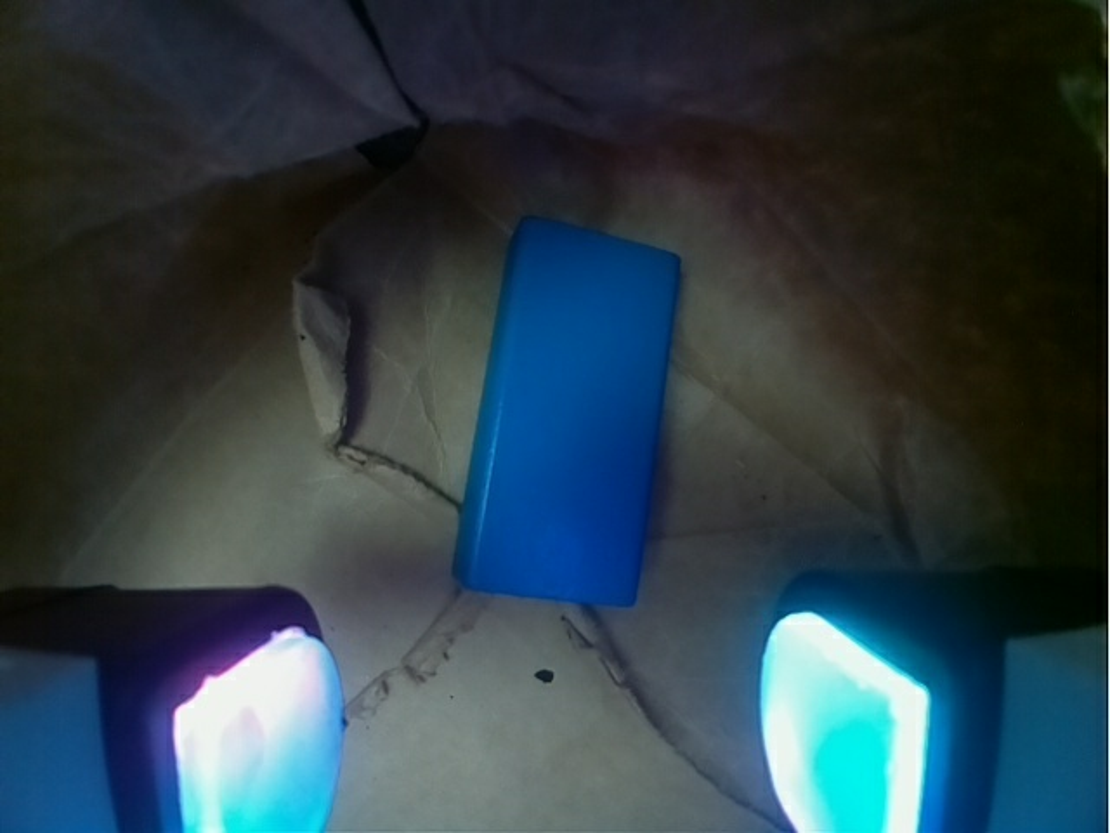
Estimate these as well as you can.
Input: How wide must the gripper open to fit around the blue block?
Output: 1.2in
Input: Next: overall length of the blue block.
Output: 2.4in
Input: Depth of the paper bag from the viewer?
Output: 4.5in
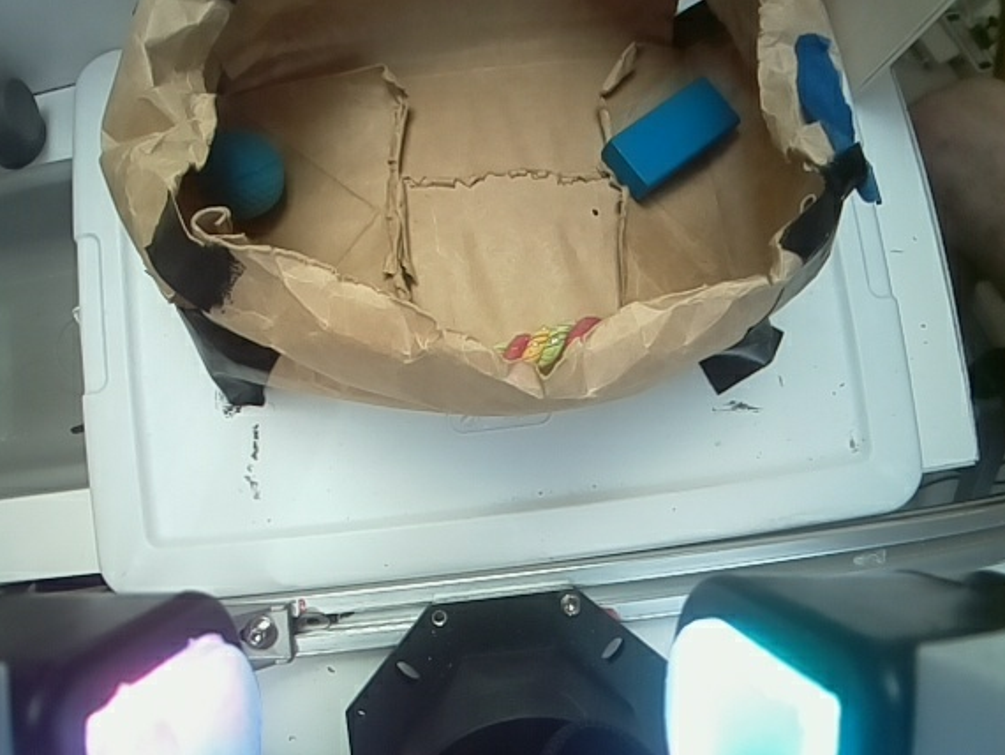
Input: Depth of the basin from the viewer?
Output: 12.8in
